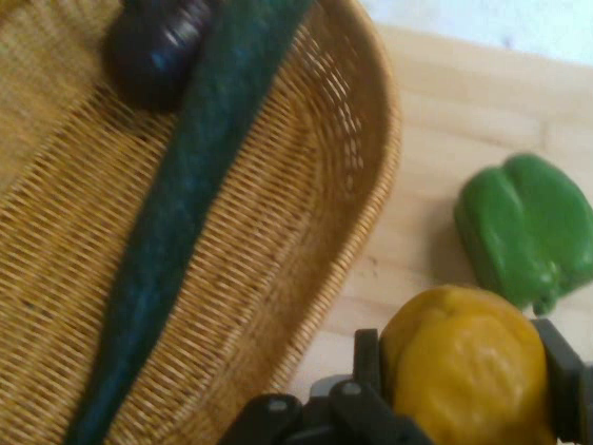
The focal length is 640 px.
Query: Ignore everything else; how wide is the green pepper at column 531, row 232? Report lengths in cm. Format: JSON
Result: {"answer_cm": 6.9}
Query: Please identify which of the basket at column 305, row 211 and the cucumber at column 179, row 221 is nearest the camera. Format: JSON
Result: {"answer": "cucumber"}
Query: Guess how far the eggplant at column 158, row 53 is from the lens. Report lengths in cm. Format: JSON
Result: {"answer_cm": 36.5}
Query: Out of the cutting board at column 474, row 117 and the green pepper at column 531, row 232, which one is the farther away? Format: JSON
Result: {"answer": "cutting board"}
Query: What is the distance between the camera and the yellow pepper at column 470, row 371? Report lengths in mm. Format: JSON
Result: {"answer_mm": 148}
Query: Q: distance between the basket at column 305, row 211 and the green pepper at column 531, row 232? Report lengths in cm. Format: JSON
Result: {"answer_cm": 13.3}
